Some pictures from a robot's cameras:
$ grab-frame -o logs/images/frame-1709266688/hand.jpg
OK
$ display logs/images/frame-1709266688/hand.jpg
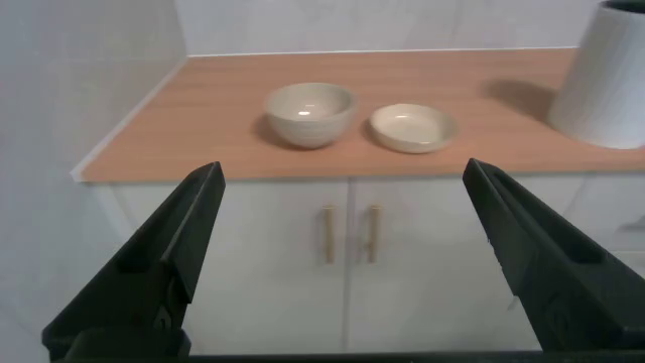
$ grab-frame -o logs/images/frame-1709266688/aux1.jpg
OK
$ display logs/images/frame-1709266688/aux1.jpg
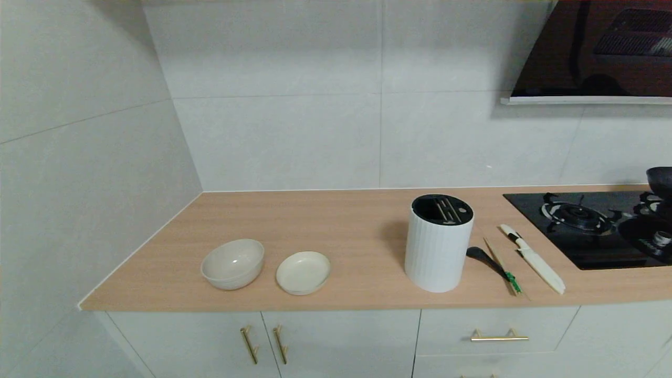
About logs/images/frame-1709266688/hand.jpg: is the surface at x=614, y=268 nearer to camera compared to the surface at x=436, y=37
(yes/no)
Yes

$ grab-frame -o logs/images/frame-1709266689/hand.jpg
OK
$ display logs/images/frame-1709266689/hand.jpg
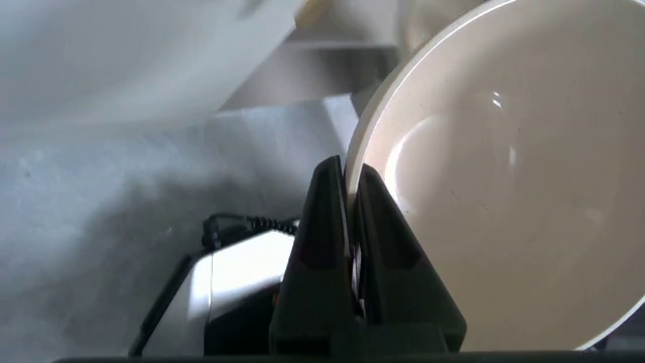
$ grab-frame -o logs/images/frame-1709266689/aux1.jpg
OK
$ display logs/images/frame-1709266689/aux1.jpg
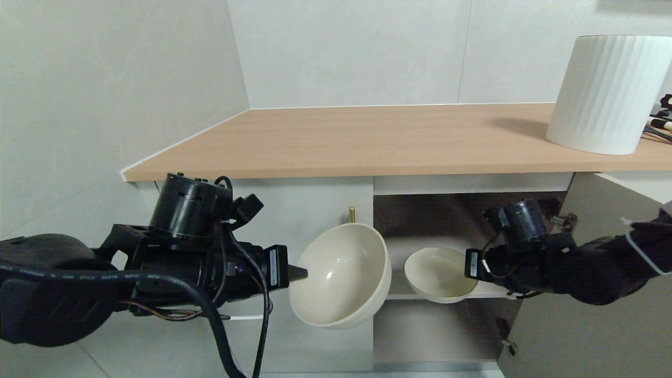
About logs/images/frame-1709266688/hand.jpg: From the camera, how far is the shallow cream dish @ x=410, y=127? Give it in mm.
Around 503 millimetres

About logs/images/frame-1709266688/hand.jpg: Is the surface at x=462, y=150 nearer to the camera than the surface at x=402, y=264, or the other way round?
The surface at x=462, y=150

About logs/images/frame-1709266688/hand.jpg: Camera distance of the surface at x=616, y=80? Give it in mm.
Around 408 millimetres

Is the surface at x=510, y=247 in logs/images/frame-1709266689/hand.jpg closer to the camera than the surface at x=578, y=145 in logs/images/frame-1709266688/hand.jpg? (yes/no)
Yes

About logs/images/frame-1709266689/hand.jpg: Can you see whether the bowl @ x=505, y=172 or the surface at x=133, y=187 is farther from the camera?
The surface at x=133, y=187

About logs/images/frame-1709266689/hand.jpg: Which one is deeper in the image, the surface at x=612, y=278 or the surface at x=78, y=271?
The surface at x=78, y=271

